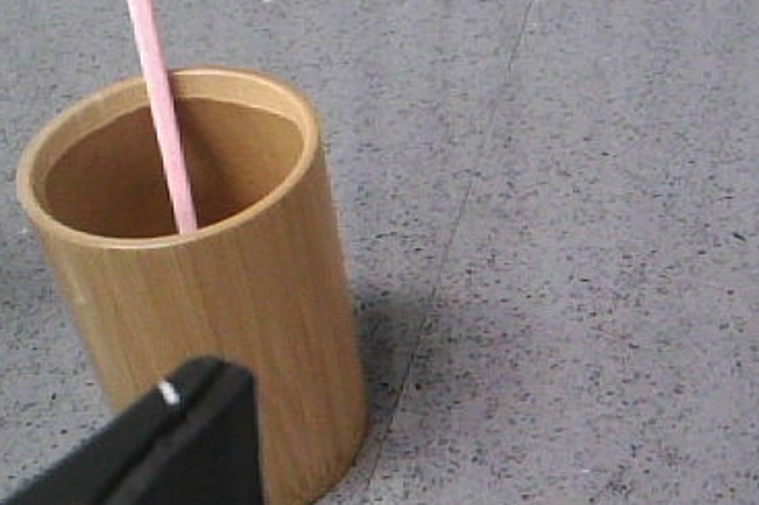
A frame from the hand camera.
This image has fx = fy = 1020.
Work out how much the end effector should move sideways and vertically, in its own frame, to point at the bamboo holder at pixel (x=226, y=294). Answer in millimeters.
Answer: left: 85 mm and down: 64 mm
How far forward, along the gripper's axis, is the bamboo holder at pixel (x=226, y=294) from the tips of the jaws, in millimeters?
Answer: ~145 mm
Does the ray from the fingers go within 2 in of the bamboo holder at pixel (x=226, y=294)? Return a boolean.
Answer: false
